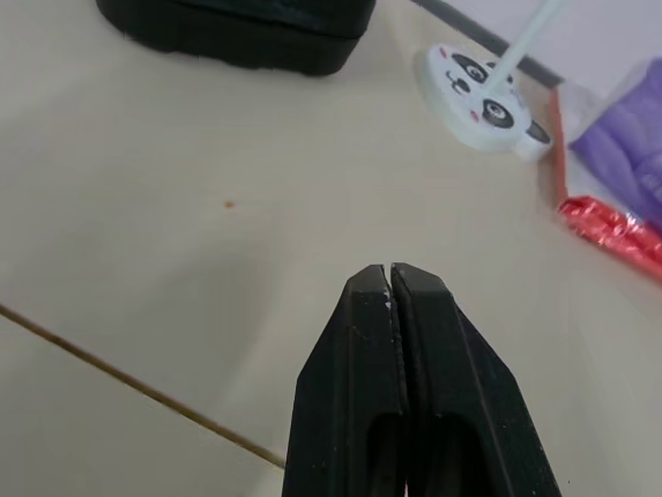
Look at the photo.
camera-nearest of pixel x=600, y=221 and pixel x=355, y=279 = pixel x=355, y=279
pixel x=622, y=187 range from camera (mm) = 284
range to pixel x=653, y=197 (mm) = 278
